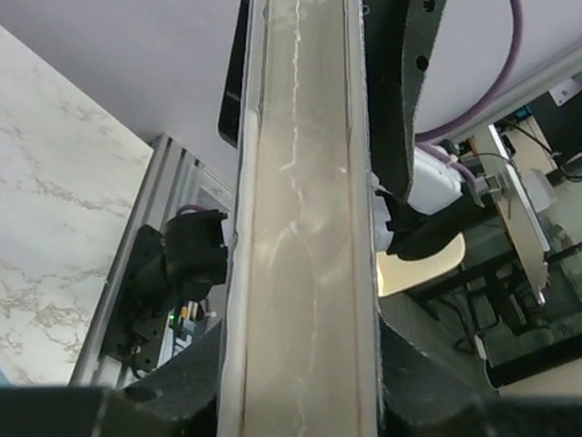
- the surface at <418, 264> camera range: 26 inches.
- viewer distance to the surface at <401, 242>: 24 inches.
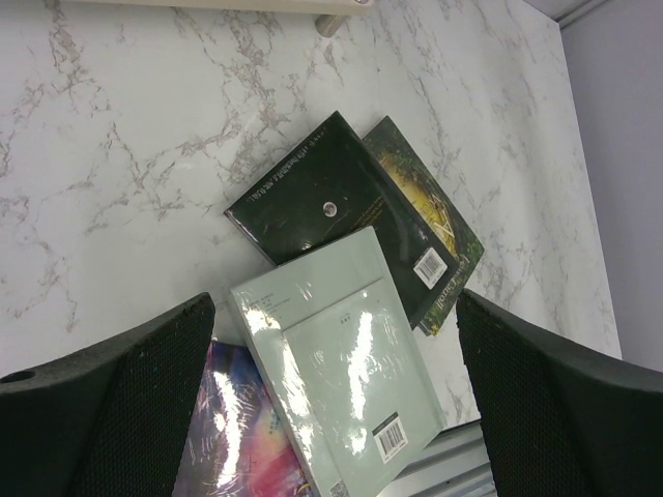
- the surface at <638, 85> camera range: 29 inches.
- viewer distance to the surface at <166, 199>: 13 inches.
